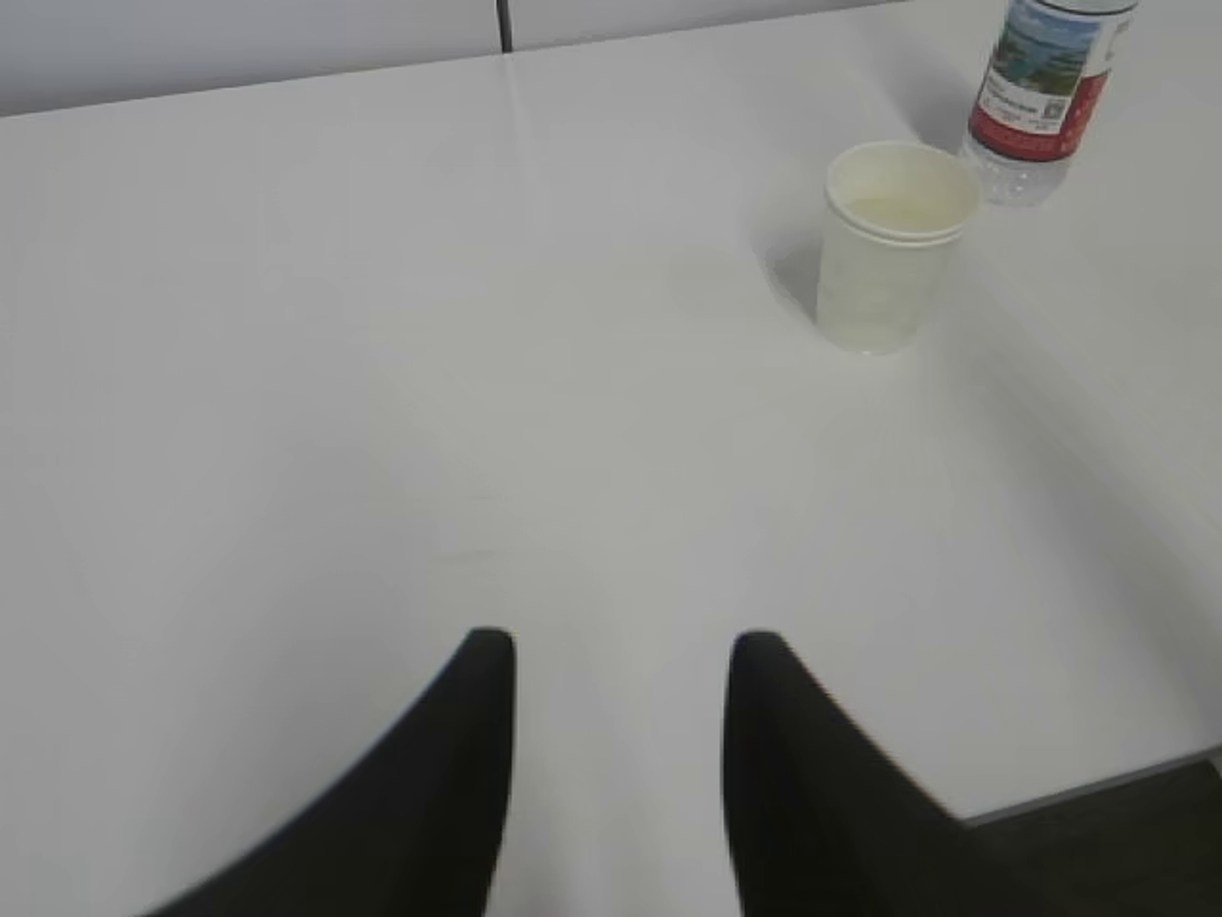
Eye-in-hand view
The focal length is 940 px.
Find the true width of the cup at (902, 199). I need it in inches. About 2 in
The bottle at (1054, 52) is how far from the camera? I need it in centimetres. About 49 cm
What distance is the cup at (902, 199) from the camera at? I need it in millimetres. About 456 mm
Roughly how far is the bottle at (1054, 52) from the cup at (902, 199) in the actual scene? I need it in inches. About 5 in
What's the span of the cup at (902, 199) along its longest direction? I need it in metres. About 0.10 m
